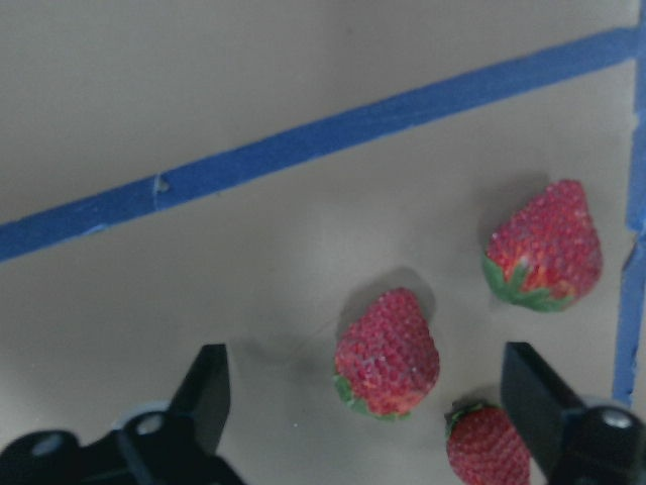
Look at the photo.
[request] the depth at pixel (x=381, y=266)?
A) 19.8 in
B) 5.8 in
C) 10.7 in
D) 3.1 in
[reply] B) 5.8 in
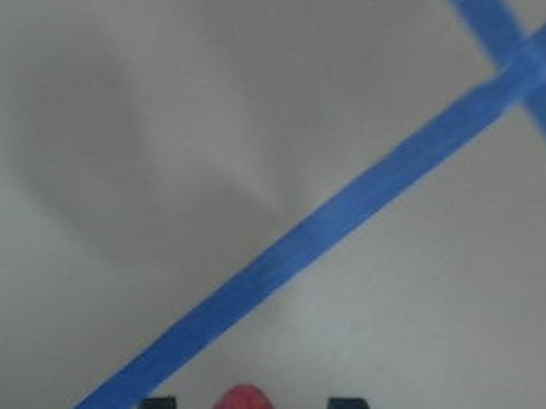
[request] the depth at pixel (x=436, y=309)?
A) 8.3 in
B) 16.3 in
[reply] A) 8.3 in
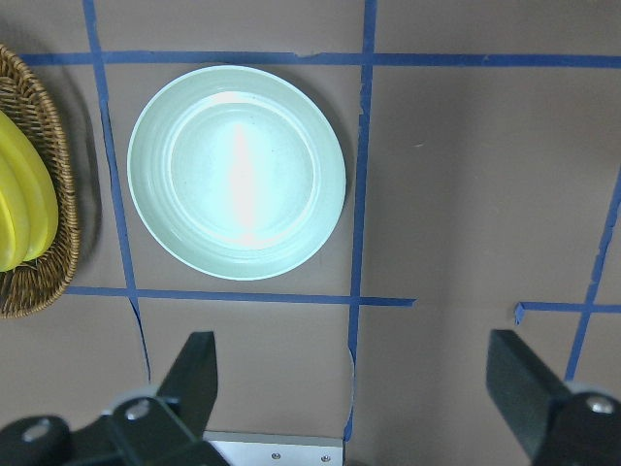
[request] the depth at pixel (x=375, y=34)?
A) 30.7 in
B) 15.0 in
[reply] B) 15.0 in
